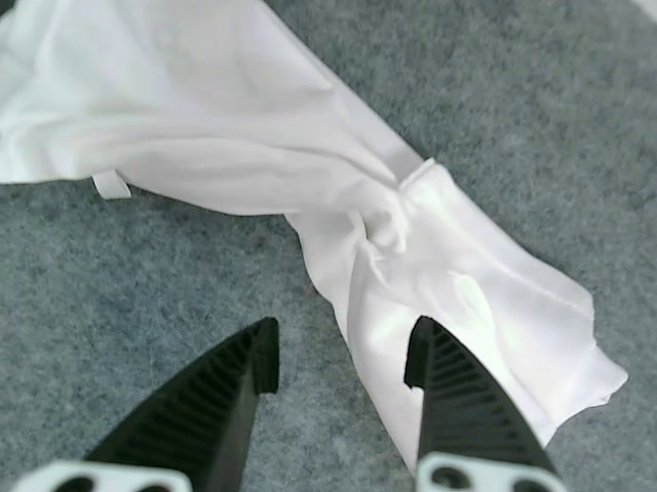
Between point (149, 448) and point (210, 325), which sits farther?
point (210, 325)

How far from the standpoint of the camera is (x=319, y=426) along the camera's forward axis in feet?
0.687

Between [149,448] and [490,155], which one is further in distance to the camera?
[490,155]

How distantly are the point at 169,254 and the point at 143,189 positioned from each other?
0.034 meters

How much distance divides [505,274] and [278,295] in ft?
0.356

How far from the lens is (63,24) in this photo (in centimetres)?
21.8

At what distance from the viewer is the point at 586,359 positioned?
22.7cm

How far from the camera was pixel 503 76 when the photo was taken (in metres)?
0.244

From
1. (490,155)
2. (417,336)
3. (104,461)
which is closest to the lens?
(104,461)

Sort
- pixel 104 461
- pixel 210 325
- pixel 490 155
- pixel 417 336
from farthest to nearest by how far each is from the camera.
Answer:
pixel 490 155 > pixel 210 325 > pixel 417 336 > pixel 104 461

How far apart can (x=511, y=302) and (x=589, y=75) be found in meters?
0.131

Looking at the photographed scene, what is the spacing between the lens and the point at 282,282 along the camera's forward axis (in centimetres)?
21.7

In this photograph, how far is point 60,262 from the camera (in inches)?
8.25

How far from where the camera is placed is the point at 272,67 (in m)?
0.227

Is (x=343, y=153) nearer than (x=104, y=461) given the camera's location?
No

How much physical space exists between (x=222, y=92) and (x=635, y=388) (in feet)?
0.810

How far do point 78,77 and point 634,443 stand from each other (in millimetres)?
315

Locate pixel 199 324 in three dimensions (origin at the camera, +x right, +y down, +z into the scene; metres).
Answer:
(-0.055, 0.038, 0.210)

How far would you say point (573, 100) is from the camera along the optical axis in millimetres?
245

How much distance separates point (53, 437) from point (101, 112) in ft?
0.472

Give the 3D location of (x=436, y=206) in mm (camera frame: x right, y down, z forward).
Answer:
(55, -16, 223)

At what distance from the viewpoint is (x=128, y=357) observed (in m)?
0.206

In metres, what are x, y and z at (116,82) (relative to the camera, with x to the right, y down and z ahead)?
(-0.095, -0.074, 0.218)
